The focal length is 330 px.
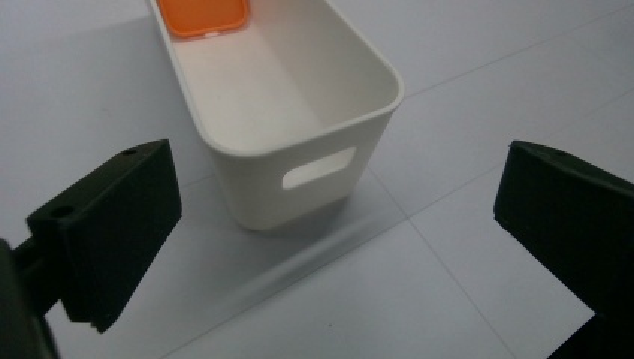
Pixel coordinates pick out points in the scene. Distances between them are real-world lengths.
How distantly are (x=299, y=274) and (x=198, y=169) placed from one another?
103mm

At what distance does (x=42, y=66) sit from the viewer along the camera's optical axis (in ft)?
0.884

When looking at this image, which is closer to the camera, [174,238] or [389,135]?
[174,238]

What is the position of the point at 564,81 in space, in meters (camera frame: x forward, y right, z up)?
(0.318, 0.244, 0.097)

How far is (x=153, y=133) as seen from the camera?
0.797 feet

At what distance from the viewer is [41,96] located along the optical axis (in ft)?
0.828

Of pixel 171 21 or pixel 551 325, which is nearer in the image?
pixel 551 325

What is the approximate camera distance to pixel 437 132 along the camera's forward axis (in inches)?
10.53

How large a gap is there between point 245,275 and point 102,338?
3.13 inches

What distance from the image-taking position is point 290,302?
0.188 metres

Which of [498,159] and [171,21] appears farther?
[171,21]

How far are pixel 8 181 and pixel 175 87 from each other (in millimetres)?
129

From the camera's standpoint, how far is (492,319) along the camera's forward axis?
0.193m

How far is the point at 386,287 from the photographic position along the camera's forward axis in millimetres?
197

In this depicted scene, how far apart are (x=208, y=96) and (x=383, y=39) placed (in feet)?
0.603

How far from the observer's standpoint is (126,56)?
0.933 ft

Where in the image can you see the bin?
[207,15]

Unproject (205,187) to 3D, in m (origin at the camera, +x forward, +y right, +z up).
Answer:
(0.223, -0.077, -0.005)
